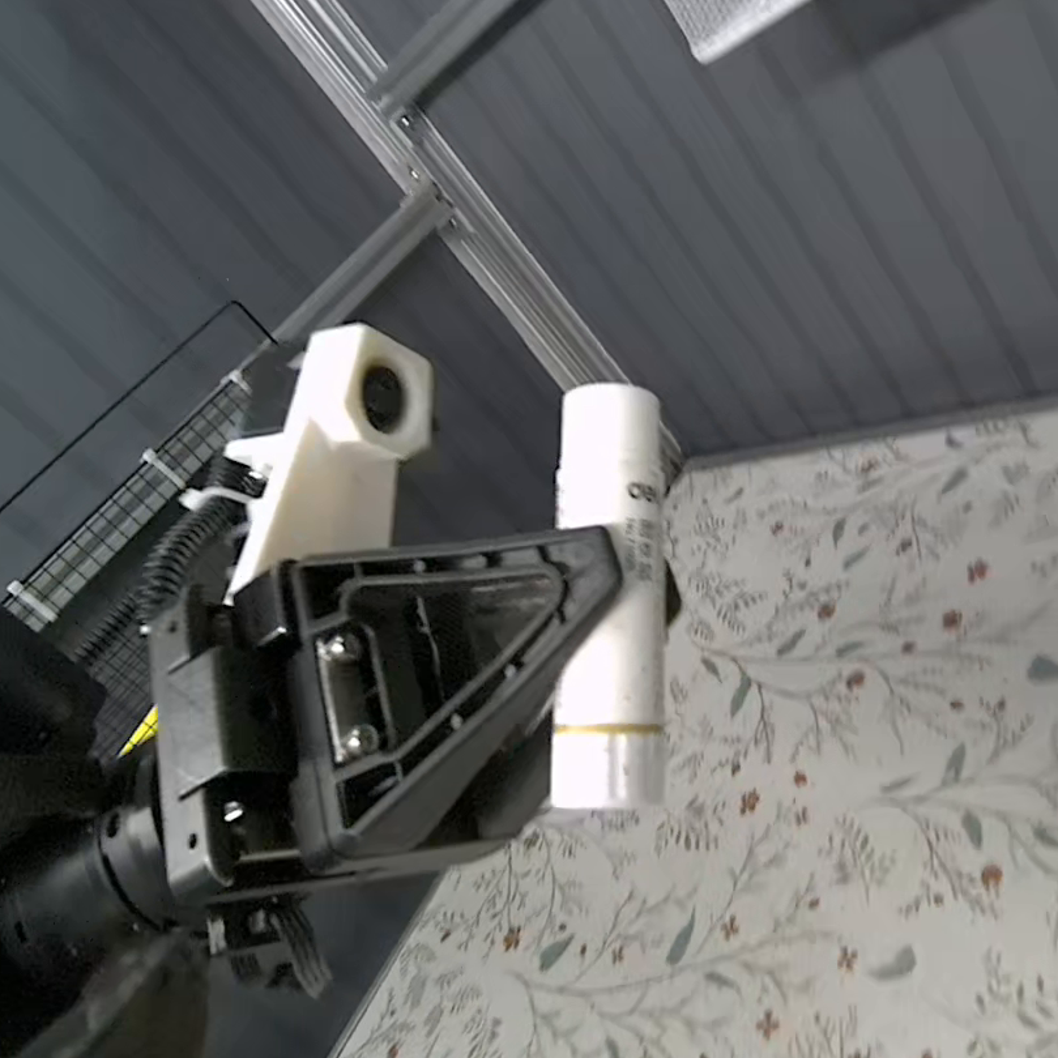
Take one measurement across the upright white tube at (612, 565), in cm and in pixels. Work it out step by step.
True size ≈ 9.0 cm
Edge pixels: (603, 810), (620, 382)
Size in pixels = √((620 − 603)² + (810 − 382)²) = 428 px
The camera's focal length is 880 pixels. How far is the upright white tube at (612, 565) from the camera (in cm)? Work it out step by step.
Distance from the camera = focal length × true size ÷ size in pixels = 880 × 9.0 ÷ 428 = 18.5 cm
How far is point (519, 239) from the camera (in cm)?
90.7
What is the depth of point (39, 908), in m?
0.231
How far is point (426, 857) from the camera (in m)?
0.210
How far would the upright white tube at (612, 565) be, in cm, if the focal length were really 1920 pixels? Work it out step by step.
Distance from the camera = focal length × true size ÷ size in pixels = 1920 × 9.0 ÷ 428 = 40.4 cm
